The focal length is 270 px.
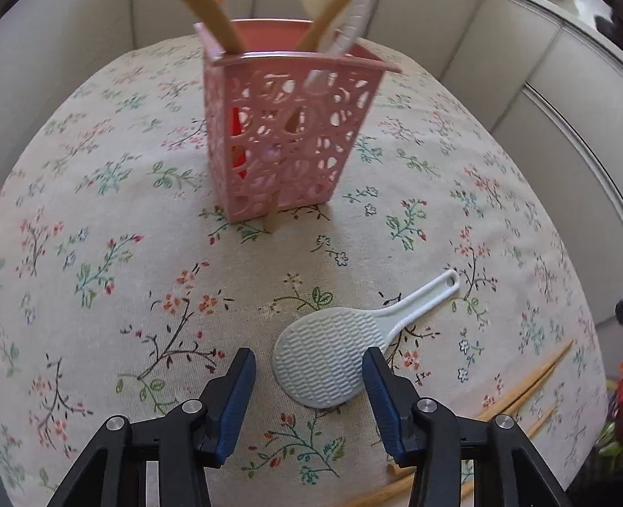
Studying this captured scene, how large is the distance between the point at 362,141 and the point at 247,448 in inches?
9.48

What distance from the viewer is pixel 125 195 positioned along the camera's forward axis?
0.502 ft

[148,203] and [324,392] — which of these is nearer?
[324,392]

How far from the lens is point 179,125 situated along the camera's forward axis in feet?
0.666

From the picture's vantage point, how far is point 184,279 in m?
0.135

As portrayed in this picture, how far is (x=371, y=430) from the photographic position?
0.375ft

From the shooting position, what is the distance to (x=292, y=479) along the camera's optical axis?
0.095m

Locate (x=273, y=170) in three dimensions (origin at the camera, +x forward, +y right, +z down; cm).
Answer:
(13.3, -1.9, -4.2)

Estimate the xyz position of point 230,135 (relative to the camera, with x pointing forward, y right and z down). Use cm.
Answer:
(10.2, -3.3, -4.9)

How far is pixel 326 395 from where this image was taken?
117 mm

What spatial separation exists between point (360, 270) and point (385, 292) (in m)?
0.020

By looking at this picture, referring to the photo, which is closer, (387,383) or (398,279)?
(387,383)

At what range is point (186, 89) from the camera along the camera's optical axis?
24.0 centimetres

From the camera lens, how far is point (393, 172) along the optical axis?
0.214m

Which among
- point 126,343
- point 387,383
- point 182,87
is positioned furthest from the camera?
point 182,87

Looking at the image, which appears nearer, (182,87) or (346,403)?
(346,403)

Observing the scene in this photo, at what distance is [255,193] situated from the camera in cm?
14.3

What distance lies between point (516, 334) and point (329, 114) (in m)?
0.200

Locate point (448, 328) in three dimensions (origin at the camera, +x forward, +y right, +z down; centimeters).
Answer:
(15.2, 8.6, 4.5)

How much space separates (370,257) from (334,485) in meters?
0.131

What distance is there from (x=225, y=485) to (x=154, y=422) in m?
0.060

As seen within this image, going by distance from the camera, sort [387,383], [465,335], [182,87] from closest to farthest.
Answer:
[387,383]
[465,335]
[182,87]

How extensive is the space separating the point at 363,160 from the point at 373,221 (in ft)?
0.208
